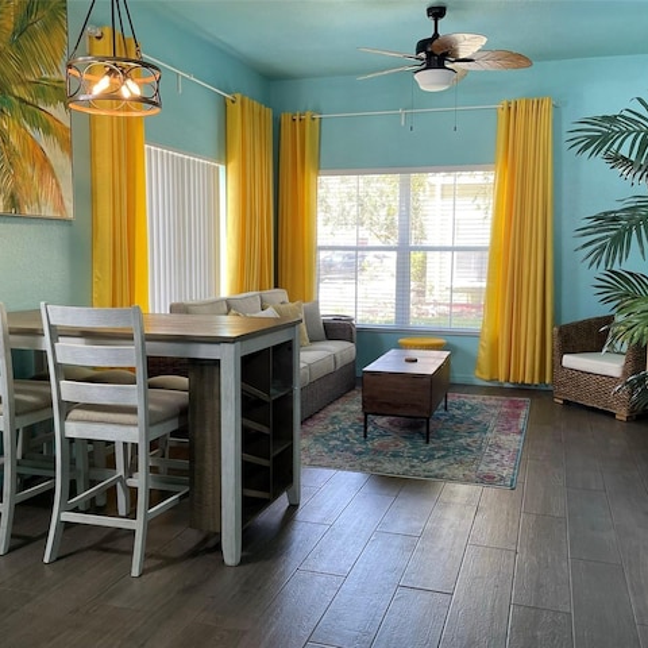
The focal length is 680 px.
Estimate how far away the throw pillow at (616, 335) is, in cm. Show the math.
Opposite edges: (616, 315), (616, 354)
Real size ≈ 30.5 cm
Apparent size = 354 - 315 = 39 px
Distance = focal length × real size / apparent size = 680 × 30.5 / 39 = 531.8 cm
